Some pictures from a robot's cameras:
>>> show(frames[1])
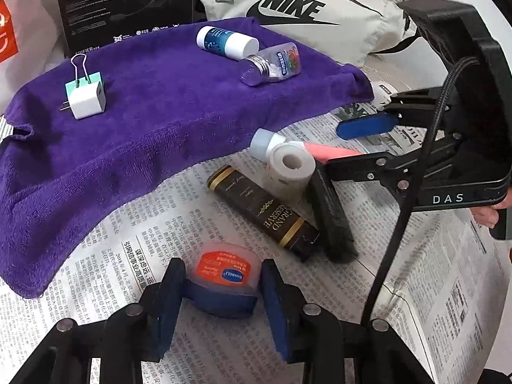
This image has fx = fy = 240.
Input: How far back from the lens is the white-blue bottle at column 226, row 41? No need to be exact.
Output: 0.23 meters
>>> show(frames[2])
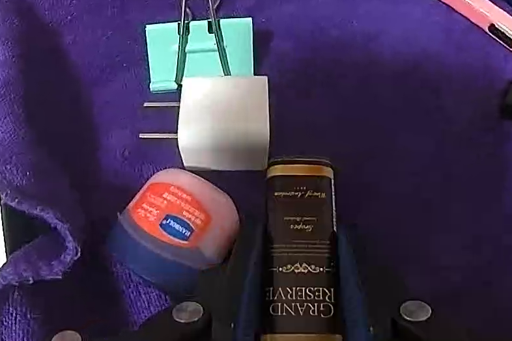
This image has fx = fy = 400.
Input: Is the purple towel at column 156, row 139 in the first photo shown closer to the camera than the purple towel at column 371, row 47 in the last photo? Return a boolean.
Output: true
